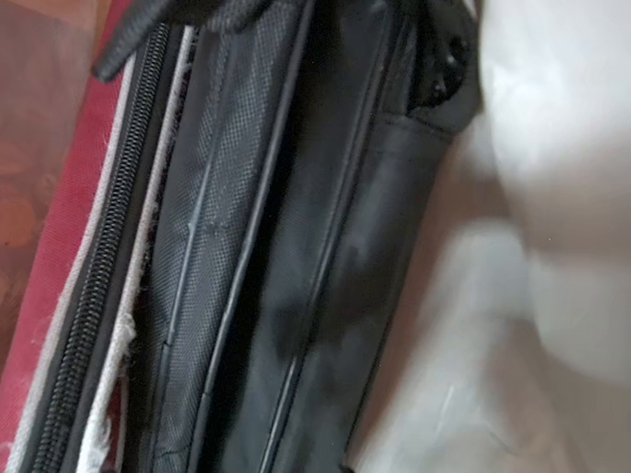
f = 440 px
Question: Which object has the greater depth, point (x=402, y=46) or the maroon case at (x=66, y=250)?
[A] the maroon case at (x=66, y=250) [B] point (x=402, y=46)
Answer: A

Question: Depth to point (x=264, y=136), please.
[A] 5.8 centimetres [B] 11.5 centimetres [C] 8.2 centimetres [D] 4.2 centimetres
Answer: B

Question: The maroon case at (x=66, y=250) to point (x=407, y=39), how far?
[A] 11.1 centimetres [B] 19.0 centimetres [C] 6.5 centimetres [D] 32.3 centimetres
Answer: A

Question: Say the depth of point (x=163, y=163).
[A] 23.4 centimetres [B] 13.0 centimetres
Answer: B

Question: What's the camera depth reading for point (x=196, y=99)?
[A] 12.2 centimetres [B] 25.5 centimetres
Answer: A

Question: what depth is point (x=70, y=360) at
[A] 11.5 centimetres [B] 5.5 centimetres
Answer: A

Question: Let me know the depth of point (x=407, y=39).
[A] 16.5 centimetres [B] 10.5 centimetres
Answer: B

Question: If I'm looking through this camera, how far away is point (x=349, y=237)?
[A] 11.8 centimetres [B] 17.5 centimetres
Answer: A

